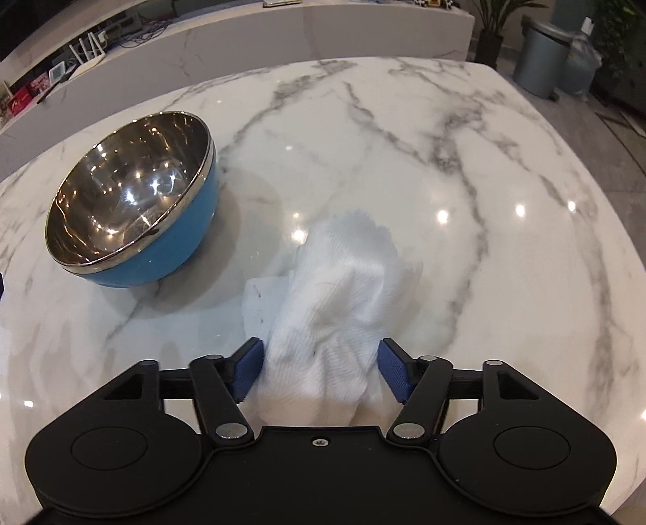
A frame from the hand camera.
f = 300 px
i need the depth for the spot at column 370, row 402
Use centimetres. 15.3
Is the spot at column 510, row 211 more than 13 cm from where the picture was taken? yes
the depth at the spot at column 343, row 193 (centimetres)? 22.6
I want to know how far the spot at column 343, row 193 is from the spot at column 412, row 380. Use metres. 0.167
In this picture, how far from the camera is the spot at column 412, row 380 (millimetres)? 89
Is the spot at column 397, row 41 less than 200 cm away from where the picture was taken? yes
